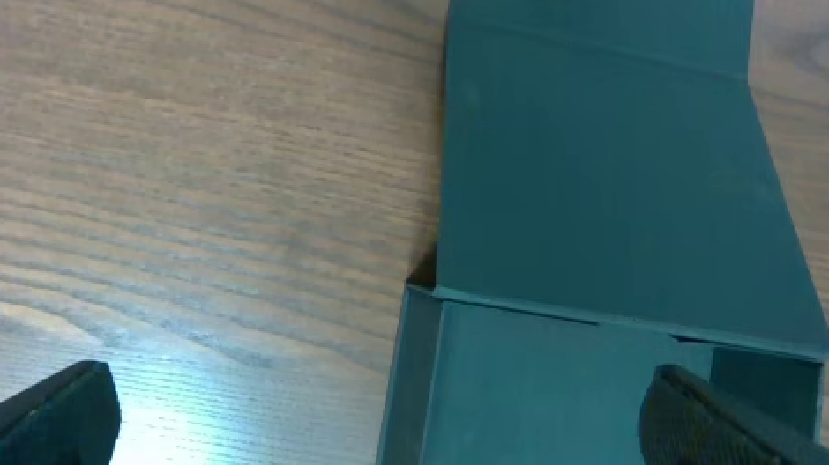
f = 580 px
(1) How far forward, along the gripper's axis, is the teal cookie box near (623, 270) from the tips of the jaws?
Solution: approximately 15.9 centimeters
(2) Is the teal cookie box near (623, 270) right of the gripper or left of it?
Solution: right
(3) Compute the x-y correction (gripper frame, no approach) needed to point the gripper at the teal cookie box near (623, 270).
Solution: right 12.0 centimeters, down 8.3 centimeters
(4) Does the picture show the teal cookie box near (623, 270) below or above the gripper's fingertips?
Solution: above
